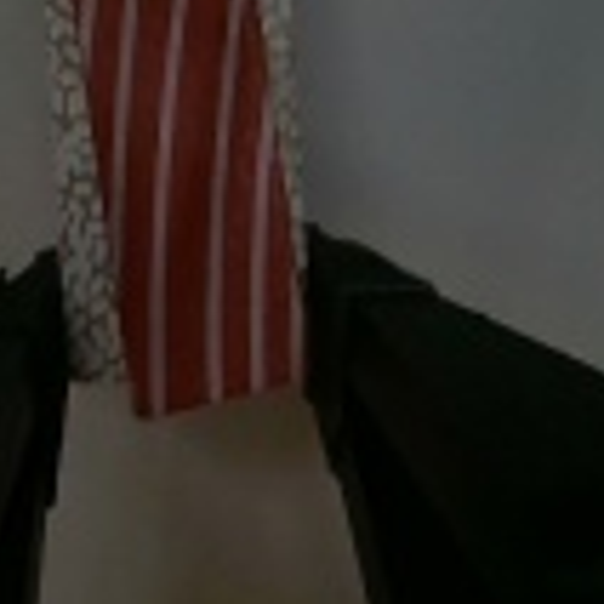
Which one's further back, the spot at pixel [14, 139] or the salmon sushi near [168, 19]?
The spot at pixel [14, 139].
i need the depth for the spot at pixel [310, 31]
Around 15.2 centimeters.
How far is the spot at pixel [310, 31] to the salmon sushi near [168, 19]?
Around 3.9 centimeters.
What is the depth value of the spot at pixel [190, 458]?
Around 16.7 centimeters.
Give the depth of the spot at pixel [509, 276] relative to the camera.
Around 15.4 centimeters.
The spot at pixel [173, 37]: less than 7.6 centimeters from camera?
No.
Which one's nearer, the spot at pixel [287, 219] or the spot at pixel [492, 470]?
The spot at pixel [492, 470].
